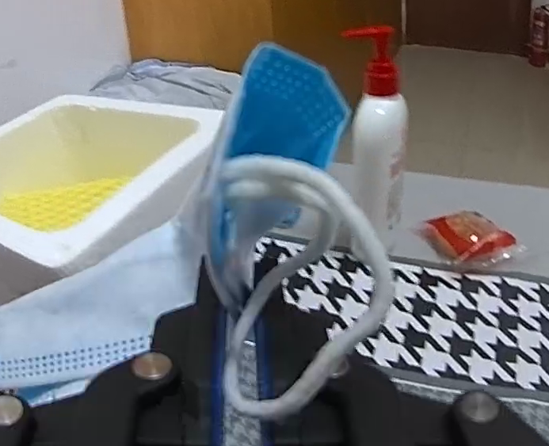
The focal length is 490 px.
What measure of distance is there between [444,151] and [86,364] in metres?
2.230

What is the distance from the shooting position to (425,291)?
39.3 centimetres

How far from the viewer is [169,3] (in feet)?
4.926

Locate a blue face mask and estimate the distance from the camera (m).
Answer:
(87, 311), 0.145 m

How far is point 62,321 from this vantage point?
0.146 m

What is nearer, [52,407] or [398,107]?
[52,407]

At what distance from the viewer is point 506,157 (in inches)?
82.00

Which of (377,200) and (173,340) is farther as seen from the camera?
(377,200)

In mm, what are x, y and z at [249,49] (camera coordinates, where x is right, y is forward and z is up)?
(-78, 1490, 555)

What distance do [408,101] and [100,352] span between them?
2759 mm

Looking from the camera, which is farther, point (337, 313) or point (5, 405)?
point (337, 313)

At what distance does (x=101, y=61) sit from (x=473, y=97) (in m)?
2.131

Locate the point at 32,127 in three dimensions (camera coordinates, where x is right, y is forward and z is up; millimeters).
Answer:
(-188, 339, 70)

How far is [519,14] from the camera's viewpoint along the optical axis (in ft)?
10.341

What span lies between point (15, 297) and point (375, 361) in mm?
243

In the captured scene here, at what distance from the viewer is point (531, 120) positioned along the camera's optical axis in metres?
2.379

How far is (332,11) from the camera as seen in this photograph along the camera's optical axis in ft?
6.307

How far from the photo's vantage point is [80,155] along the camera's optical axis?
0.380 meters
